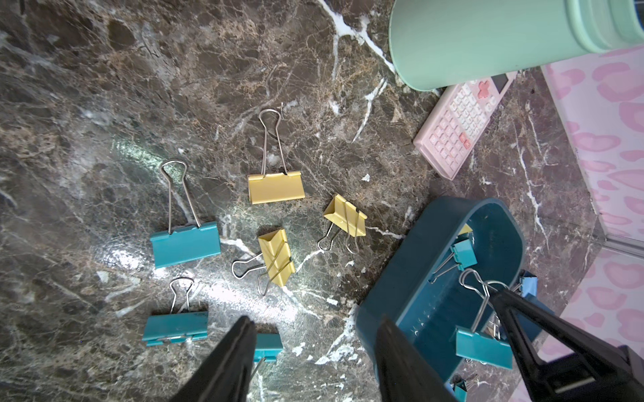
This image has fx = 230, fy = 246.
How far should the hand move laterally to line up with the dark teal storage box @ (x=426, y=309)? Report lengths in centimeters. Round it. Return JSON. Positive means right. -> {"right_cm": 18}
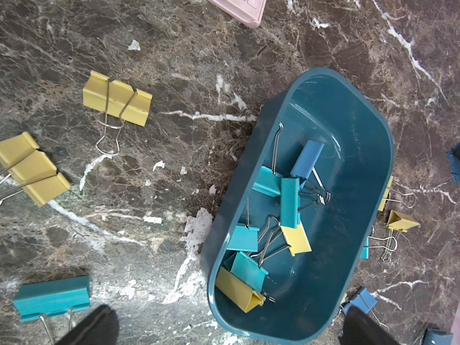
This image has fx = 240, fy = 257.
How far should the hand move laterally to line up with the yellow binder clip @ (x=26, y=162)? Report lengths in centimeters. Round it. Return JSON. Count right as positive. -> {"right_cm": -15}
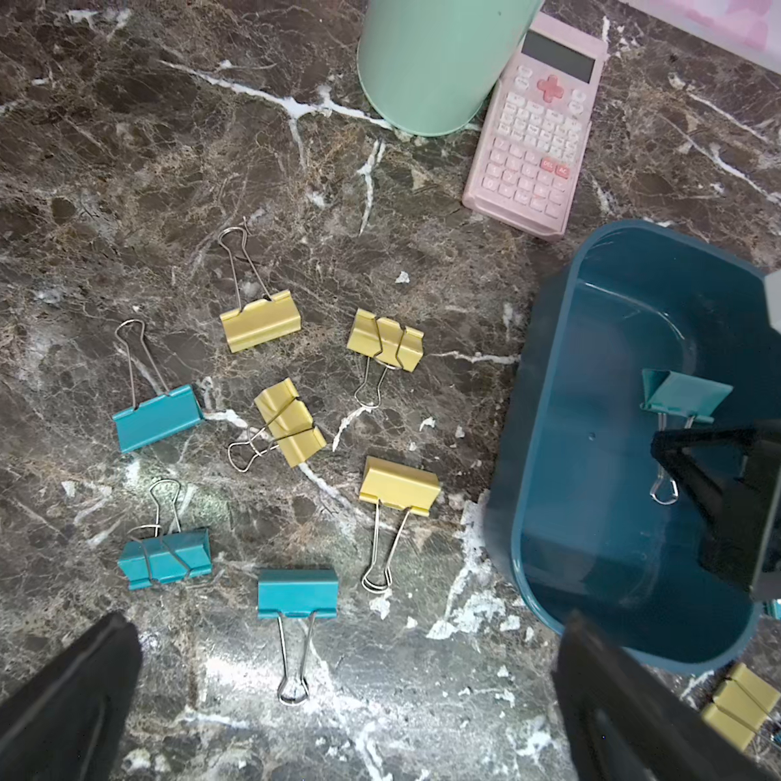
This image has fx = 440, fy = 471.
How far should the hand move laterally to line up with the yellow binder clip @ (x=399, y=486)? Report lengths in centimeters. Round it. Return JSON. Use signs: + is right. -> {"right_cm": 4}
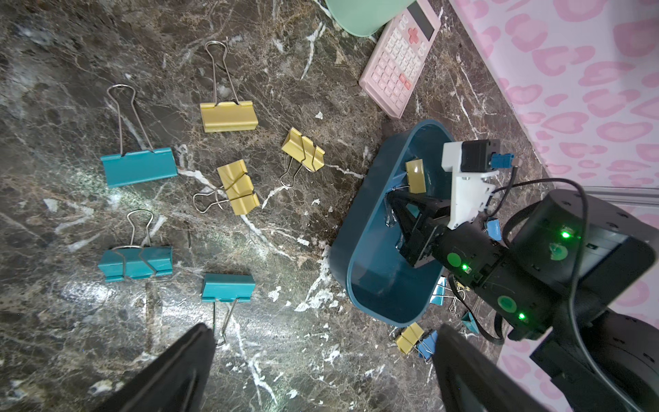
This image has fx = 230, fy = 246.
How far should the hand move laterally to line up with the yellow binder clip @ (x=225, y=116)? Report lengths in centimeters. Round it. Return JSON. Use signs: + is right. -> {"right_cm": -10}
